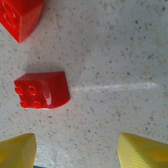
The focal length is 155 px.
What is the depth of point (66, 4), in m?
0.121
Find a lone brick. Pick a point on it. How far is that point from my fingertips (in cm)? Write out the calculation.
Where the fingertips would meet: pixel (76, 140), depth ≈ 9.3 cm
Lone brick: pixel (42, 90), depth ≈ 14.3 cm
Ahead = object depth - fingertip depth = 14.3 - 9.3 = 5.0 cm
Right of the fingertips ≈ -3.1 cm
Down from the fingertips ≈ -2.8 cm
Straight-line distance = √(ahead² + right² + down²) = √(5.0² + (-3.1)² + (-2.8)²) = 6.5 cm
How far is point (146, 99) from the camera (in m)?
0.133
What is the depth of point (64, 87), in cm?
15.2
